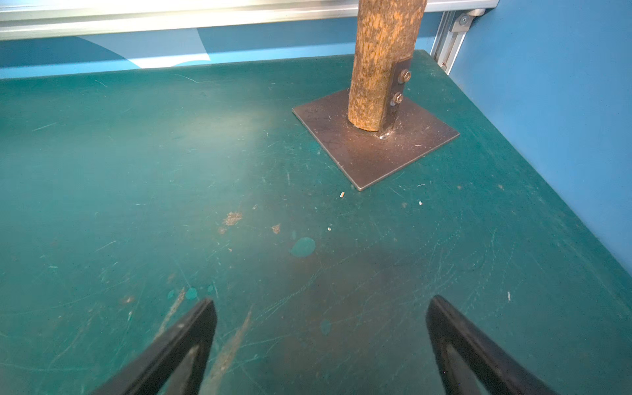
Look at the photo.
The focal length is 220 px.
**Question:** point (529, 149) further than 0.7m from cam
True or false?
**Answer:** False.

**Question:** Tell me how far into the scene point (527, 283) sits, measured from the camera. Answer in a sentence.
**Answer:** The image puts point (527, 283) at a depth of 0.165m.

**Question:** Please compare point (265, 72) and point (268, 342) and say which is nearer to the camera. Answer in a sentence.
**Answer:** Of point (265, 72) and point (268, 342), nearest the camera position is point (268, 342).

**Question:** What's the depth of point (236, 339) in this frame? Answer in a sentence.
**Answer:** The estimated depth of point (236, 339) from the camera is 0.144m.

**Question:** What's the camera's distance to point (308, 175)? Answer in a sentence.
**Answer:** Measured from the camera, point (308, 175) is 0.229m away.

